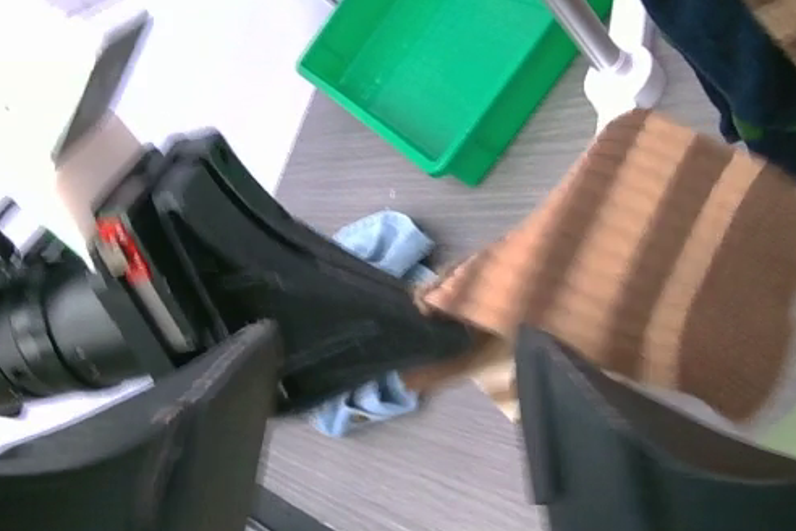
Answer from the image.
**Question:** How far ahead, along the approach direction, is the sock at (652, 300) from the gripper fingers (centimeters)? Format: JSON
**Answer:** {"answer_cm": 4.1}

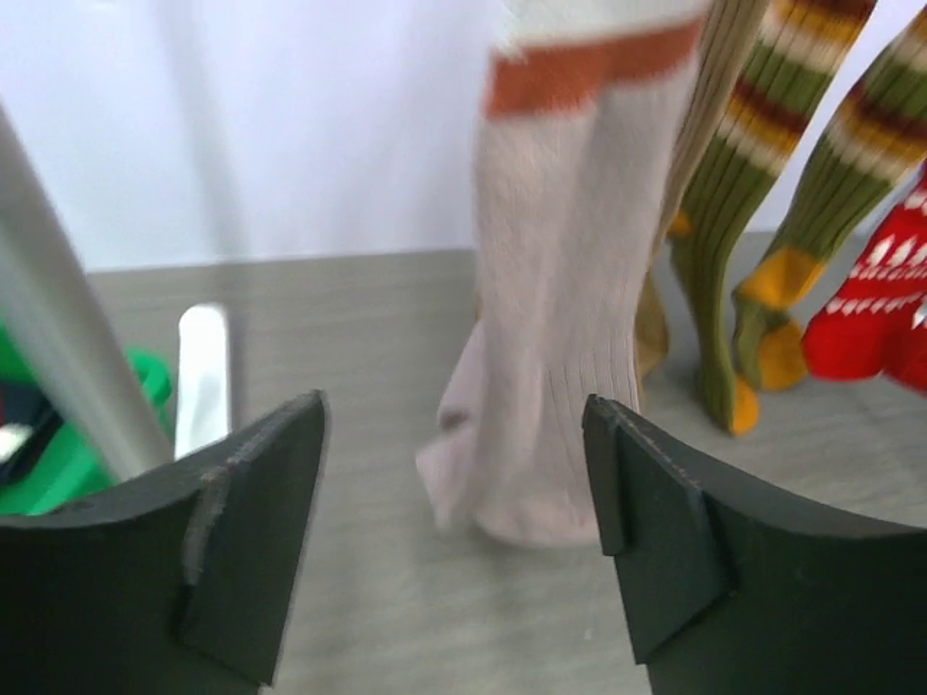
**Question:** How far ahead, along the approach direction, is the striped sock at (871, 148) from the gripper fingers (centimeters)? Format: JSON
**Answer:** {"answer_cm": 16.6}

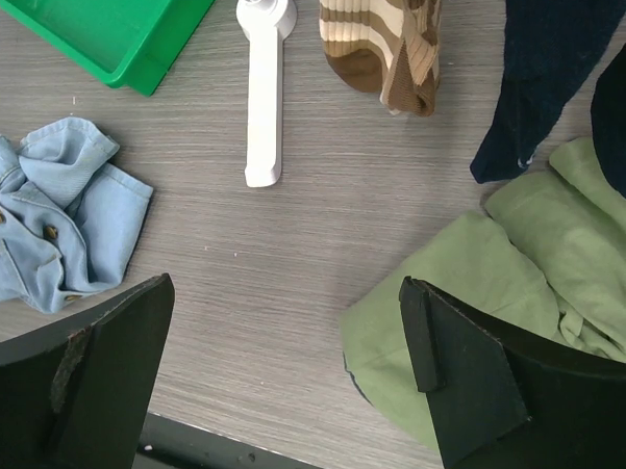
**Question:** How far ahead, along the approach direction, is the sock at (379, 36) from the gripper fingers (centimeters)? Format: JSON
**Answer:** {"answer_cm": 22.8}

